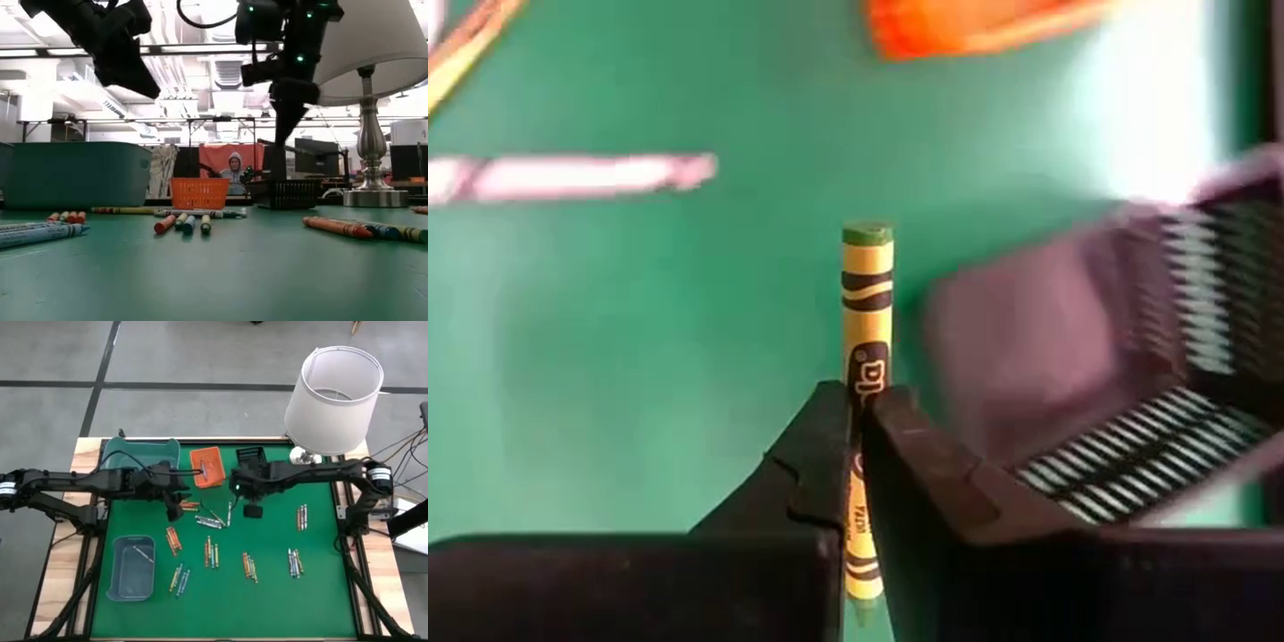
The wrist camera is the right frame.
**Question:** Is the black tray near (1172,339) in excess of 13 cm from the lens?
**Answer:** yep

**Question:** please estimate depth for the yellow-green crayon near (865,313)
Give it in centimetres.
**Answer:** 9.5 cm

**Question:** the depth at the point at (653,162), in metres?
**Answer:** 0.189 m

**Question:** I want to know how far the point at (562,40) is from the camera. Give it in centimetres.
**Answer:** 17.5 cm

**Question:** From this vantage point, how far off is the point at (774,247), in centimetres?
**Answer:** 20.8 cm

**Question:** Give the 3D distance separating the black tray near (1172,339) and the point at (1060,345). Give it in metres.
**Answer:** 0.061 m

